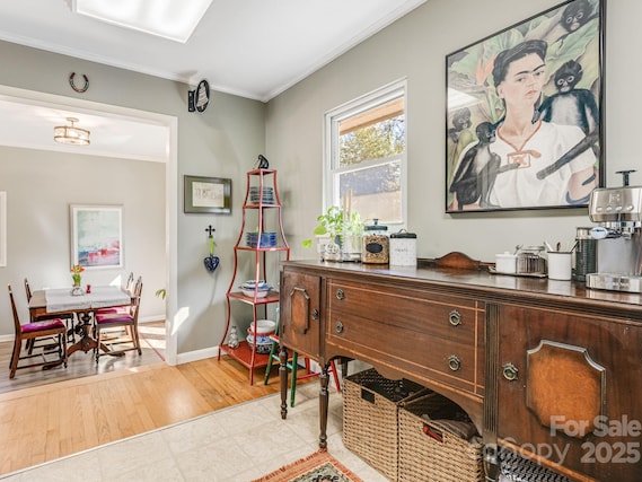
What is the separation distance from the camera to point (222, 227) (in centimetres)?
363

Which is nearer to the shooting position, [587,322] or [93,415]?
[587,322]

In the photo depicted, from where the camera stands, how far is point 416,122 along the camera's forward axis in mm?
2258

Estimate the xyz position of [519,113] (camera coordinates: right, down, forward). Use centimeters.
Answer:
(97, -62, 177)

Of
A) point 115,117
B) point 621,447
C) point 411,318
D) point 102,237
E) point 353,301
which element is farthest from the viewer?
point 102,237

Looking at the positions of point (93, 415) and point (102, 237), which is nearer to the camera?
point (93, 415)

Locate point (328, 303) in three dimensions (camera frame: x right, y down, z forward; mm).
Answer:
(40, 341, 1943)

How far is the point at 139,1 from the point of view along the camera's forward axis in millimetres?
2164

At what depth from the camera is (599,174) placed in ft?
5.01

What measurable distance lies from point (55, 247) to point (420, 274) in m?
5.43

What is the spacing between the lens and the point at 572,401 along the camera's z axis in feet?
3.39

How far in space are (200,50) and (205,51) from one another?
0.04 meters

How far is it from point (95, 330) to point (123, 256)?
196 cm

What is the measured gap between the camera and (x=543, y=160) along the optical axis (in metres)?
1.70

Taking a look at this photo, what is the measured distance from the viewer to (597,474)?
39.7 inches

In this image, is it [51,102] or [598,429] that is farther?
[51,102]

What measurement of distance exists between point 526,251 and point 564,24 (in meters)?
1.03

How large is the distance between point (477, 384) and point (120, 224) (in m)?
5.66

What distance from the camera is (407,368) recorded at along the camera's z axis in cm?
152

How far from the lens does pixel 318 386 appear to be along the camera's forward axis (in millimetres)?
2895

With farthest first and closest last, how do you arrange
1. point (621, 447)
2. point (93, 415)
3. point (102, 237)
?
1. point (102, 237)
2. point (93, 415)
3. point (621, 447)

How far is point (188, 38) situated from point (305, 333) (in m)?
2.32

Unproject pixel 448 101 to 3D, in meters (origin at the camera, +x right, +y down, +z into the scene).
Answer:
(0.73, -0.80, 2.06)
